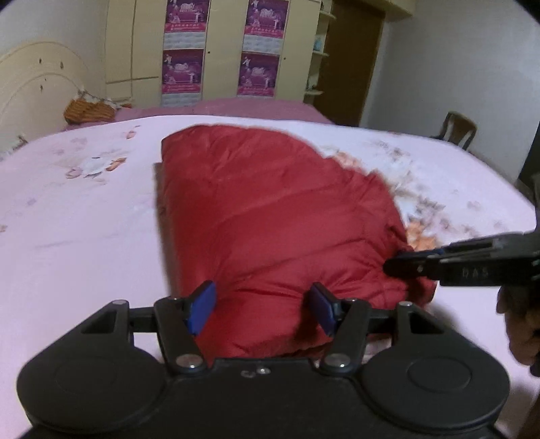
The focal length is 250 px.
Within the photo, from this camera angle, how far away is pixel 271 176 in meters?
0.227

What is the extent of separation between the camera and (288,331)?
124 mm

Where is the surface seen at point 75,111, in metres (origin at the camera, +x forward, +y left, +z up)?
(1.114, 1.197, 0.748)

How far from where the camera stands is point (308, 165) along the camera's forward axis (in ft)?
0.825

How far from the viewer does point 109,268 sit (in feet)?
0.664

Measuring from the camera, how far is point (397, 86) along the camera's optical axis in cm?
254.1

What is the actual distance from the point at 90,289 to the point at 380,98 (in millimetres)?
3747

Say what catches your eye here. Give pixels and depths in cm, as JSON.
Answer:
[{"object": "wooden chair", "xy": [459, 130], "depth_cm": 179.9}, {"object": "red puffy jacket", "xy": [276, 215], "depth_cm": 18.4}, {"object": "pink floral bedspread", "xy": [84, 219], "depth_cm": 24.5}]

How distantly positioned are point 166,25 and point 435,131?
2931 millimetres

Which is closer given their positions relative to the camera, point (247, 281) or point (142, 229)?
point (247, 281)

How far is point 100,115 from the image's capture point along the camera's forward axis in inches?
49.01

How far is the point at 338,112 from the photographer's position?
10.138ft

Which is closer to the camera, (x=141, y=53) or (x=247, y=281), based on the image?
(x=247, y=281)

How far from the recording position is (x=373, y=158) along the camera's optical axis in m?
0.535

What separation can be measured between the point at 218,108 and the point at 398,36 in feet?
9.047

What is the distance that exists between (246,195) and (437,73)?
10.125 feet

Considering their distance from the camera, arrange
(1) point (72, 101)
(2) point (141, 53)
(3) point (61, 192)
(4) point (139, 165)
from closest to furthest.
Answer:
(3) point (61, 192)
(4) point (139, 165)
(1) point (72, 101)
(2) point (141, 53)

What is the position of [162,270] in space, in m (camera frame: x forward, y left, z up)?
(0.213, 0.093, -0.037)
